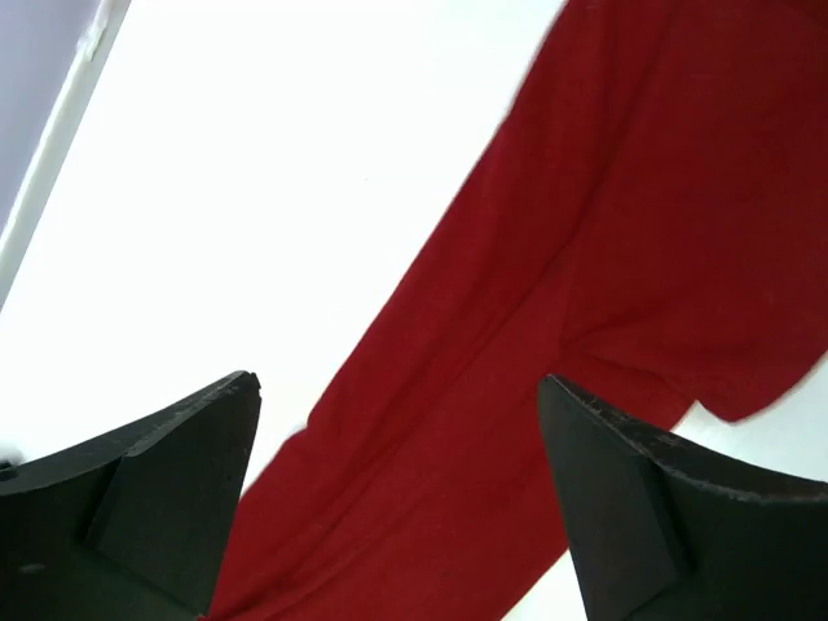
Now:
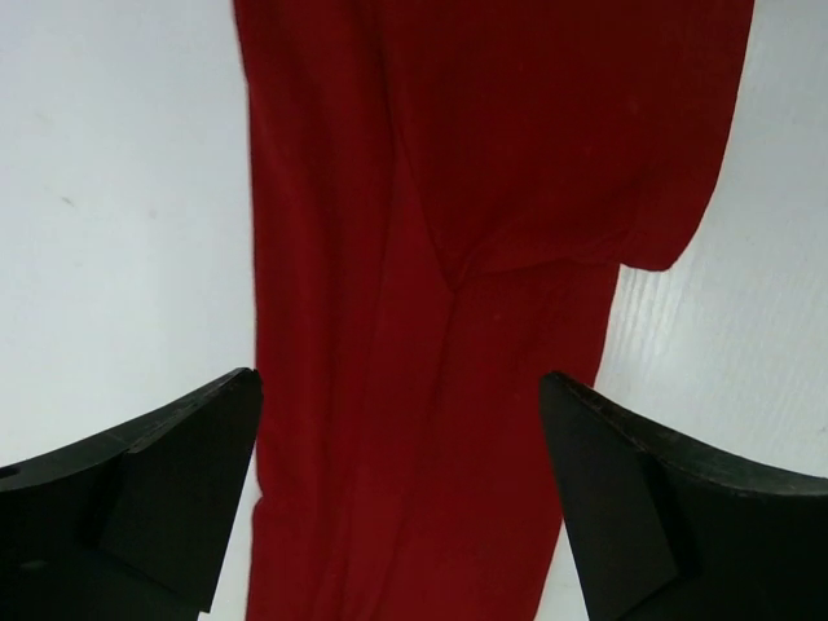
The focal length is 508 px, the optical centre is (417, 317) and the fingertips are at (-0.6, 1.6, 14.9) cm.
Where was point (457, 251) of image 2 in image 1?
[580, 326]
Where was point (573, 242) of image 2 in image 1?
[674, 365]
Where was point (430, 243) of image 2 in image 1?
[563, 310]
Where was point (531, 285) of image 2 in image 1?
[620, 381]
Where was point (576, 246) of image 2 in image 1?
[674, 368]
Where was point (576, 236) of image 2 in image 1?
[678, 361]
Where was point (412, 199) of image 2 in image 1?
[567, 272]
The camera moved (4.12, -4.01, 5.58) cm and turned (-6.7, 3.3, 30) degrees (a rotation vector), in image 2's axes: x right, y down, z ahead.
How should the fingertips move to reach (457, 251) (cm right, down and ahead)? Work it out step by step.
Same point in image 1: (580, 326)
Lens distortion: small
With the camera's turn undone = (580, 326) rotated by (6.7, -3.3, -30) degrees = (519, 194)
Parallax in x = 519 - 457 = 62 px
Pixels from centre = 519 - 417 = 102 px
Depth = (focal length * move right - pixels from centre * move ahead) / parallax = (508 * 4.12 - 102 * 5.58) / 62 = (2092.96 - 569.16) / 62 = 1523.8 / 62 = 24.6 cm
Right of the camera = (x - centre x) * depth / focal length = (457 - 417) * 24.6 / 508 = 1.9 cm
Down from the camera = (y - centre y) * depth / focal length = (251 - 317) * 24.6 / 508 = -3.2 cm
From the fingertips = (right, down, depth) - fingertips = (1.9, -3.2, 24.6) - (-0.6, 1.6, 14.9) = (2.5, -4.8, 9.7) cm
Would the fingertips close on that exact spot? no
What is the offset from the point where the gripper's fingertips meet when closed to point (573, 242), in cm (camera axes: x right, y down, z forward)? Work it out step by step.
Same point in image 1: (674, 365)
Lens distortion: small
With the camera's turn undone = (674, 365) rotated by (6.7, -3.3, -30) degrees = (617, 182)
Parallax in y = 182 - 242 = -60 px
Pixels from centre = 182 - 317 = -135 px
Depth = (focal length * move down - pixels from centre * move ahead) / parallax = (508 * (-4.01) - (-135) * 5.58) / (-60) = (-2037.08 - (-753.3)) / (-60) = -1283.78 / (-60) = 21.4 cm
Right of the camera = (x - centre x) * depth / focal length = (573 - 417) * 21.4 / 508 = 6.6 cm
Down from the camera = (y - centre y) * depth / focal length = (242 - 317) * 21.4 / 508 = -3.2 cm
From the fingertips = (right, down, depth) - fingertips = (6.6, -3.2, 21.4) - (-0.6, 1.6, 14.9) = (7.2, -4.8, 6.5) cm
Would the fingertips close on that exact spot? no
